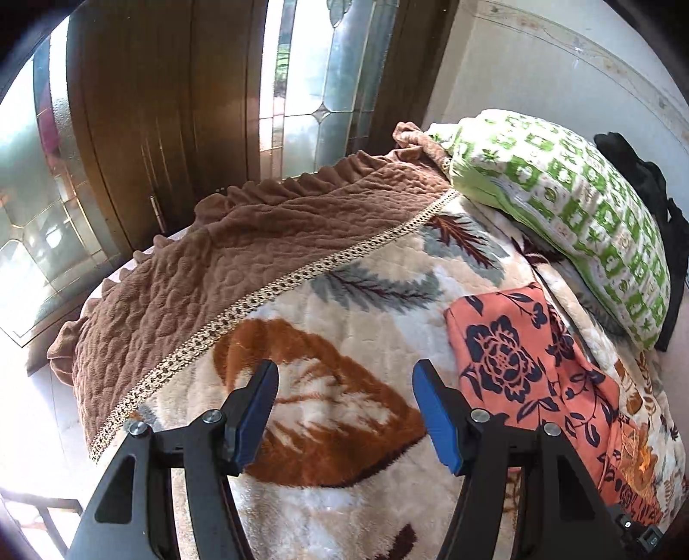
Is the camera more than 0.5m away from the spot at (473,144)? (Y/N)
N

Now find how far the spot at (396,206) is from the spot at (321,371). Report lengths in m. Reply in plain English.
0.231m

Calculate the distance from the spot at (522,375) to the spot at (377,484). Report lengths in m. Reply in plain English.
approx 0.142m

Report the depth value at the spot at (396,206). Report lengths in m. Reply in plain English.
Maybe 0.313m.

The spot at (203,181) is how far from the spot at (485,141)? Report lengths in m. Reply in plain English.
I get 0.594m.

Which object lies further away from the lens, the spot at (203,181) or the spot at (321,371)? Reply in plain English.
The spot at (203,181) is further away.

